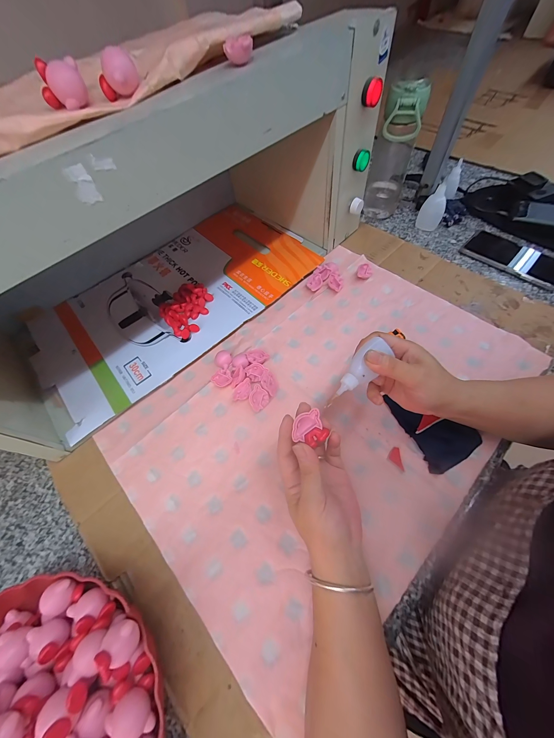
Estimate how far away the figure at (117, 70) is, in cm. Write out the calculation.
Opposite edges: (113, 46), (113, 102)
Physical size ≈ 5.0 cm
Size in pixels = 102 - 46 = 56 px
Focal length ≈ 260 px
Distance = focal length · physical size / size in pixels = 260 · 5.0 / 56 = 23.2 cm
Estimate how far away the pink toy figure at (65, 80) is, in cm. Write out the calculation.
Opposite edges: (35, 57), (88, 105)
Physical size ≈ 6.2 cm
Size in pixels = √((88 - 35)² + (105 - 57)²) = 72 px
Distance = focal length · physical size / size in pixels = 260 · 6.2 / 72 = 22.4 cm
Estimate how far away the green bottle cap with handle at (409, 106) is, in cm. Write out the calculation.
Opposite edges: (413, 80), (396, 142)
Physical size ≈ 10.7 cm
Size in pixels = √((413 - 396)² + (142 - 80)²) = 64 px
Distance = focal length · physical size / size in pixels = 260 · 10.7 / 64 = 43.5 cm
